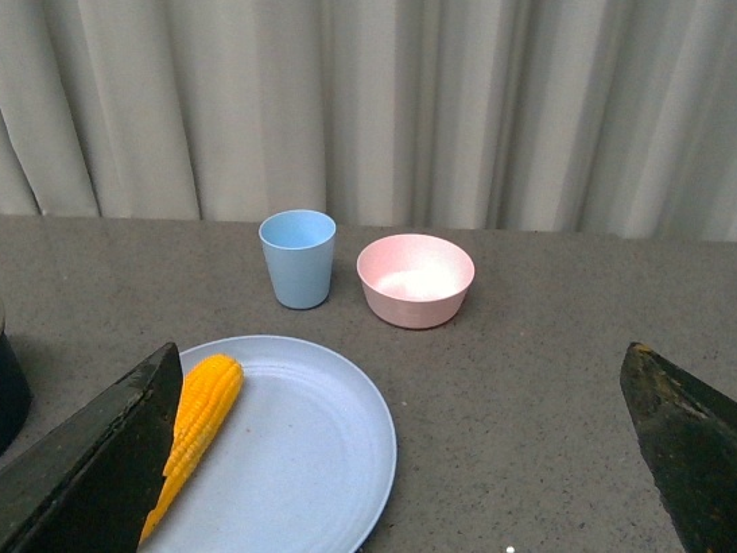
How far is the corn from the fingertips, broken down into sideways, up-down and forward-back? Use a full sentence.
Your fingertips get to the corn if you move the hand 11.2 cm to the left, 23.8 cm down and 22.6 cm forward.
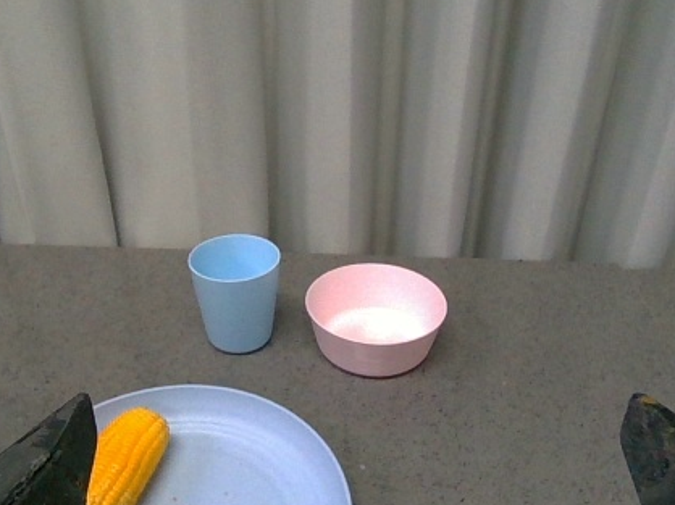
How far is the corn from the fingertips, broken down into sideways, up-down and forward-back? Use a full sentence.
Your fingertips get to the corn if you move the hand 11.2 cm to the left, 23.7 cm down and 22.6 cm forward.
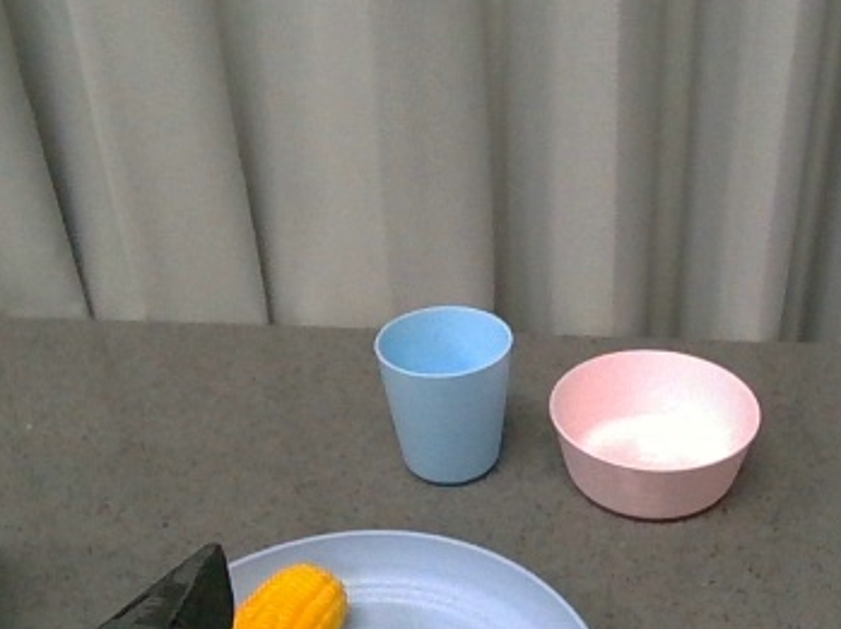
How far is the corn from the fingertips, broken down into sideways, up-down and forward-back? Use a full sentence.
Your fingertips get to the corn if you move the hand 11.1 cm to the left, 23.6 cm down and 22.0 cm forward.
